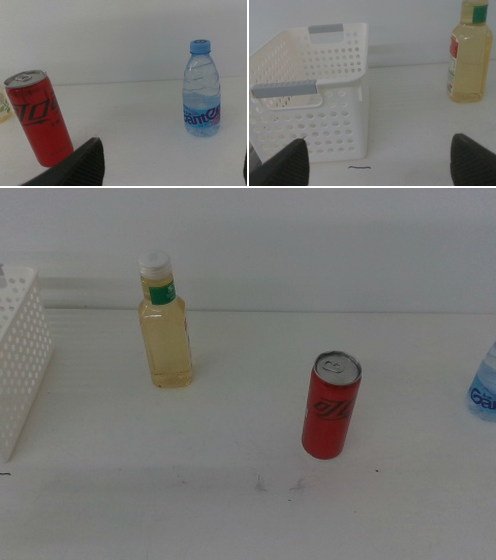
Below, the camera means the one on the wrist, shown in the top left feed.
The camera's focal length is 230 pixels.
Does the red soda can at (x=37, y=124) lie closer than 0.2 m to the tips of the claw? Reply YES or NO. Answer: NO
